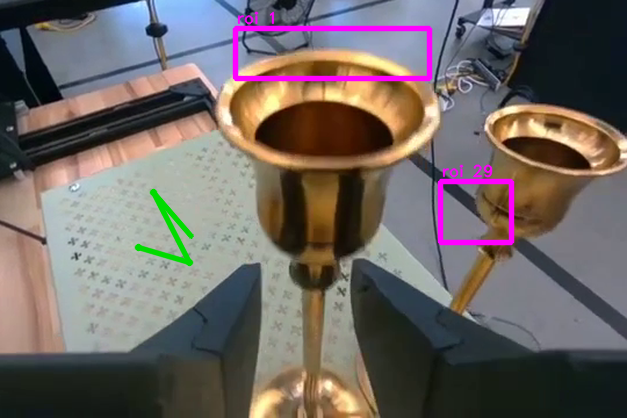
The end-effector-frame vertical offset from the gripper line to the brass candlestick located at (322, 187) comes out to 37 millimeters up.
